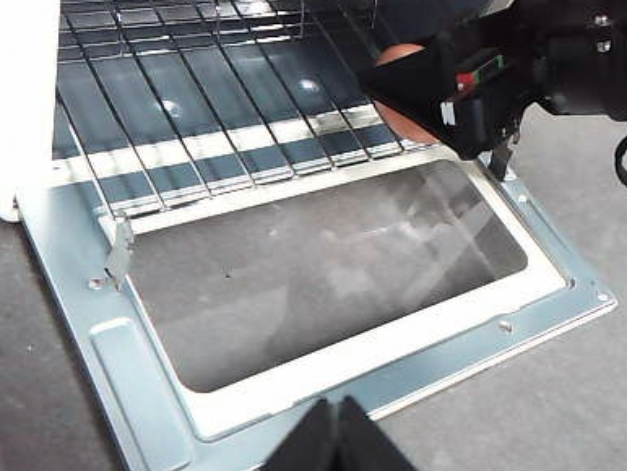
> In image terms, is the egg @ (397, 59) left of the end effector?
No
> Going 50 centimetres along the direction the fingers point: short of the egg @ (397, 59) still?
No
